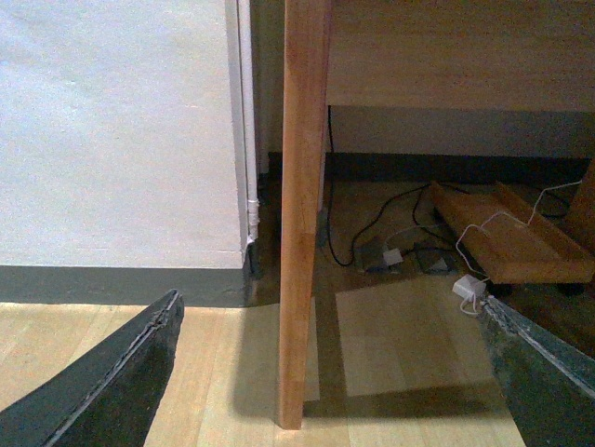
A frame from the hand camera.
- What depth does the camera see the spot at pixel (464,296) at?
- Around 94.7 cm.
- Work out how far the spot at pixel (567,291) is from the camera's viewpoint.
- Around 99.4 cm.
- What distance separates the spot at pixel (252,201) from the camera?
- Around 79.4 cm.
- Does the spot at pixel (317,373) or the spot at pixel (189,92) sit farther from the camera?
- The spot at pixel (317,373).
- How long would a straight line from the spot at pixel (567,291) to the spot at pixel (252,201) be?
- Around 88.1 cm.
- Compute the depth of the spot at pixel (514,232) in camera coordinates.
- Around 105.0 cm.
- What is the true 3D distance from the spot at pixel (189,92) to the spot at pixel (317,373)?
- Around 56.4 cm.
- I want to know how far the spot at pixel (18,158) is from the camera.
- Around 66.9 cm.
